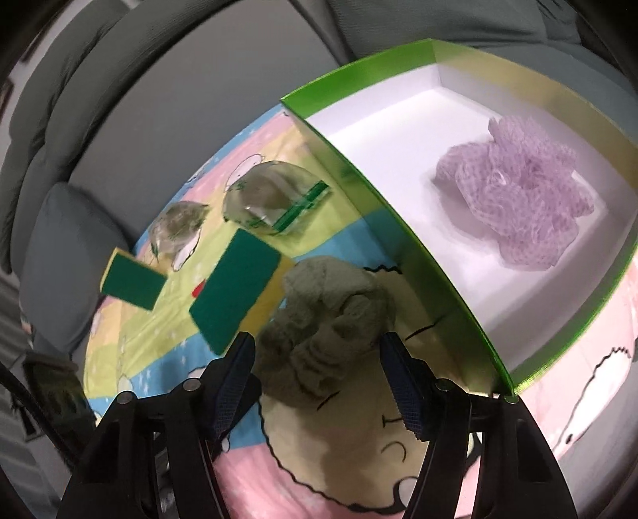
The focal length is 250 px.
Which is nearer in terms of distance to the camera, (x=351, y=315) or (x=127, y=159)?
(x=351, y=315)

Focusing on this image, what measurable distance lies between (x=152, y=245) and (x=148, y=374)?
18.8 cm

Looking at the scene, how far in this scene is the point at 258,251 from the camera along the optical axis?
7.13 inches

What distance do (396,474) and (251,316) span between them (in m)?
0.142

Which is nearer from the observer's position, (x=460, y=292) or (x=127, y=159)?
(x=460, y=292)

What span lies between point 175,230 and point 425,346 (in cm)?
32.7

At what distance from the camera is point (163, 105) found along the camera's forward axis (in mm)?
397

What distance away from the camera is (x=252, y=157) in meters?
0.352

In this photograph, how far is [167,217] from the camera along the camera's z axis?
0.292 metres

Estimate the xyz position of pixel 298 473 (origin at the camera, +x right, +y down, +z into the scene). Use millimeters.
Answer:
(-12, 135, 124)

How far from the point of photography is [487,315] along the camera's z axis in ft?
0.381

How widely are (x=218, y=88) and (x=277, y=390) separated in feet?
1.972

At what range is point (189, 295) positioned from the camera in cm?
26.1

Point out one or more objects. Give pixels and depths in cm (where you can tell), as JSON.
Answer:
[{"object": "lilac scrunchie", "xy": [514, 195], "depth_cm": 10.2}, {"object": "green box", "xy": [402, 235]}, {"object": "olive scrunchie", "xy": [327, 319]}]

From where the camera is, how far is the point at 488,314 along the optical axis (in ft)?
0.381

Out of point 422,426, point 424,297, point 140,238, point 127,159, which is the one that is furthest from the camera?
point 140,238

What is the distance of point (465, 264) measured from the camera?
0.134m

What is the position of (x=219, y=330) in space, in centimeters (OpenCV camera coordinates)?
(-7.4, 4.4, 17.3)
